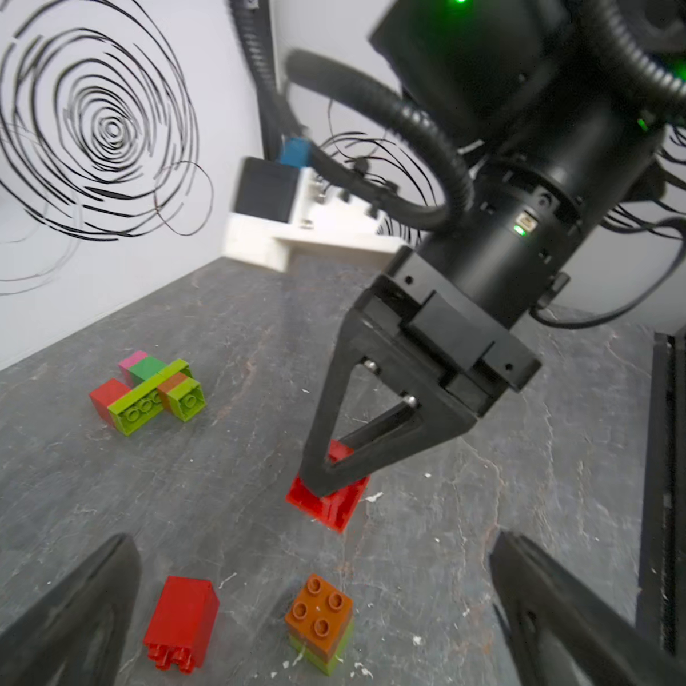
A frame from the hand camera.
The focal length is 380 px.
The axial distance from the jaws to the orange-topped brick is 3 in.
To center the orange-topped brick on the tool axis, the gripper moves 0 in to the right and 6 in down.
